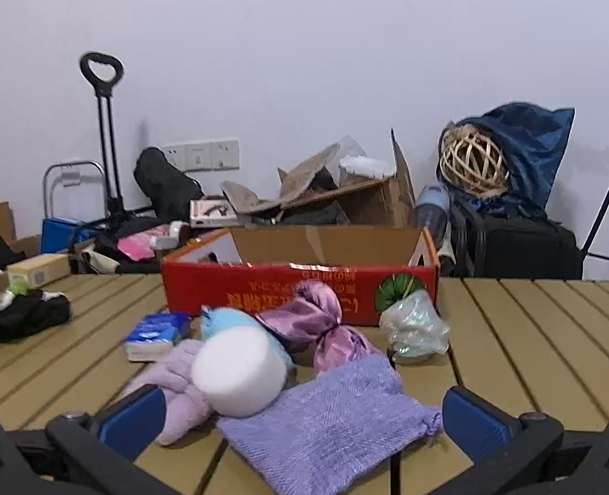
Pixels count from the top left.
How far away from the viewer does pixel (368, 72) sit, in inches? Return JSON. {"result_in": 45.7}
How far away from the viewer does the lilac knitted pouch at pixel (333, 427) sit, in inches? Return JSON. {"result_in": 9.5}
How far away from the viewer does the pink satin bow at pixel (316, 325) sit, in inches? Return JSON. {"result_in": 14.3}
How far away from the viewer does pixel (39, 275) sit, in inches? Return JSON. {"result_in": 27.3}
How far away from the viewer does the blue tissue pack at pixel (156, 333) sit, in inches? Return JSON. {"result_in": 16.1}
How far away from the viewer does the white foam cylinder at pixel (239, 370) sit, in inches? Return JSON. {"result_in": 10.2}
